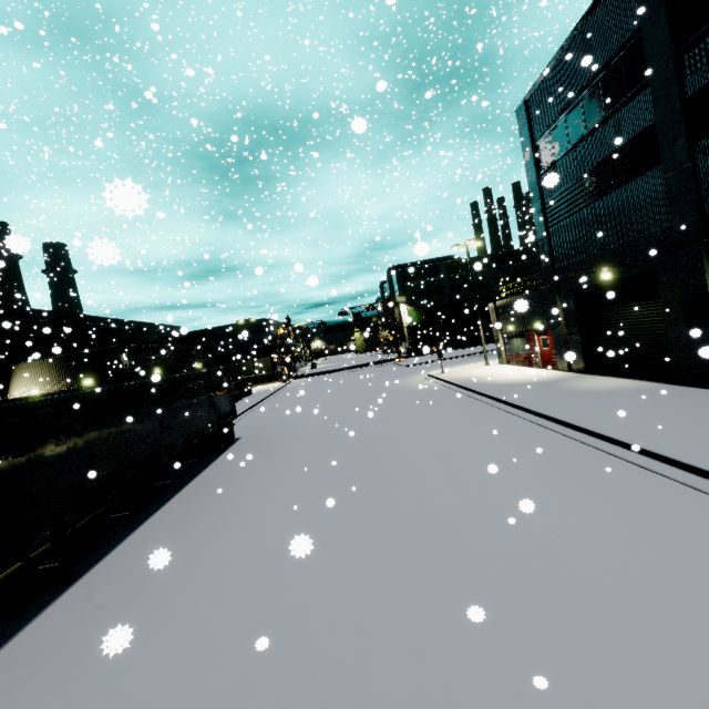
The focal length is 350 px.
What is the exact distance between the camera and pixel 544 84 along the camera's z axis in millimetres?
17516

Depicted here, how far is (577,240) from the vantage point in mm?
17188

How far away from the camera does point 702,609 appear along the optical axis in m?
4.25

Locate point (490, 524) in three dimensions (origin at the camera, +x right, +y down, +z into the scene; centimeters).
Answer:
(262, 328, 684)

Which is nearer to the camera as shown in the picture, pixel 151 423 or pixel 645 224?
pixel 151 423

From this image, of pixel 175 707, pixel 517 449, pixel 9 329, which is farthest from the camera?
pixel 9 329

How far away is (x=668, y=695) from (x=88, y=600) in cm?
885

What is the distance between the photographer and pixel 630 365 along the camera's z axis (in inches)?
621

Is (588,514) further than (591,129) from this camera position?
No

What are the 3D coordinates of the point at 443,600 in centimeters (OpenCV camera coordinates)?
(129, 356, 512)

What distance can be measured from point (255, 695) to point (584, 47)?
22.5 meters

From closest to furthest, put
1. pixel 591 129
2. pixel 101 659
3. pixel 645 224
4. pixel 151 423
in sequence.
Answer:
pixel 101 659 < pixel 151 423 < pixel 645 224 < pixel 591 129

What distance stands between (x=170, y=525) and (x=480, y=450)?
905cm

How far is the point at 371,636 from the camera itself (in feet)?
15.5

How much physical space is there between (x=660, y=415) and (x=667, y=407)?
103cm

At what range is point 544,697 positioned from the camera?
3609mm

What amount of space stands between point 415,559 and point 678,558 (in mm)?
3809

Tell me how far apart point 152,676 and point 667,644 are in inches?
248

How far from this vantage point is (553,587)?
500 cm

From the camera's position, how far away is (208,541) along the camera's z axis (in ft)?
27.0

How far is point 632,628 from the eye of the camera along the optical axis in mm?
4172

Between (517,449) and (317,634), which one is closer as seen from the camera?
(317,634)

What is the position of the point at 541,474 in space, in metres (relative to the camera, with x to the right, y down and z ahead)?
(4.48, 2.88, 8.51)
